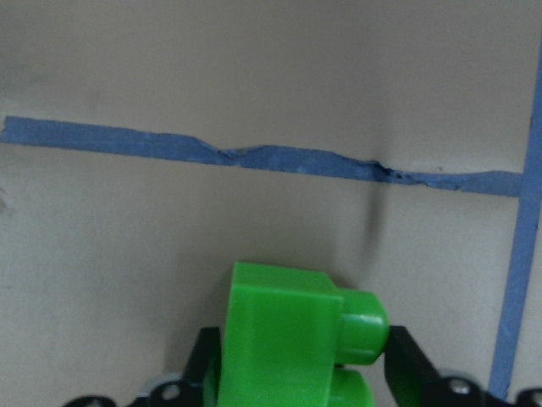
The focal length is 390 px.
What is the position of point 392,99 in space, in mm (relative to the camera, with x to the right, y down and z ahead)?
(47, -41, 156)

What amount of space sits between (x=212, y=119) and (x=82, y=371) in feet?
0.377

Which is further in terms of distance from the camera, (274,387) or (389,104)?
(389,104)

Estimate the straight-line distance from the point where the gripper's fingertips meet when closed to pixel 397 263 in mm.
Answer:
52

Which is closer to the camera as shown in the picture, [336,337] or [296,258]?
[336,337]

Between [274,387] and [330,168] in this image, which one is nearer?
[274,387]

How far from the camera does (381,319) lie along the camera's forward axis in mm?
139

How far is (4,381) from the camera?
6.23 inches

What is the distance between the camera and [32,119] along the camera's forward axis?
14.8 cm

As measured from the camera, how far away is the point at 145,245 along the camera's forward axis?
0.511 ft

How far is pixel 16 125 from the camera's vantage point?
0.486 ft

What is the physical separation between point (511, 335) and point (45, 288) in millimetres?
195

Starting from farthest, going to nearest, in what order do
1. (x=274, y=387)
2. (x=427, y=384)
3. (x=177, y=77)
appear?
(x=177, y=77)
(x=274, y=387)
(x=427, y=384)

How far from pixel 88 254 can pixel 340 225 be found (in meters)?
0.101

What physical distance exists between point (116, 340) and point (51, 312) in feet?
0.091

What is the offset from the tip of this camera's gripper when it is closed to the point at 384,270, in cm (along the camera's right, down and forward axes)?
(3.5, -3.0, 0.3)

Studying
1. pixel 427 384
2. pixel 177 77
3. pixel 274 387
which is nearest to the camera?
pixel 427 384

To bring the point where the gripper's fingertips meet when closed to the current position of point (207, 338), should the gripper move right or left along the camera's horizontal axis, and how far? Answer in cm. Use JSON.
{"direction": "left", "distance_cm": 3.6}

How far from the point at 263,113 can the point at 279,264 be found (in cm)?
6.0

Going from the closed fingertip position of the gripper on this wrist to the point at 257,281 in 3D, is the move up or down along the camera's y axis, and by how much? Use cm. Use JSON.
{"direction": "up", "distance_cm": 3.1}

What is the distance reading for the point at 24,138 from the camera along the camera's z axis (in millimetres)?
149

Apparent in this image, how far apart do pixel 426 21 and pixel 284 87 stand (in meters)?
0.062

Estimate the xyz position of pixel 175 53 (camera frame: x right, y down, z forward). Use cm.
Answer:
(-3.7, -5.7, 14.9)

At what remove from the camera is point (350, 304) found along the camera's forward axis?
0.457 feet

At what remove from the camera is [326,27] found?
152 millimetres

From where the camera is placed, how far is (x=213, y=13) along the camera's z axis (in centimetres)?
14.9

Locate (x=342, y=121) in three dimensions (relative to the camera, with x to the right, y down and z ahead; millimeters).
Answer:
(28, -32, 156)
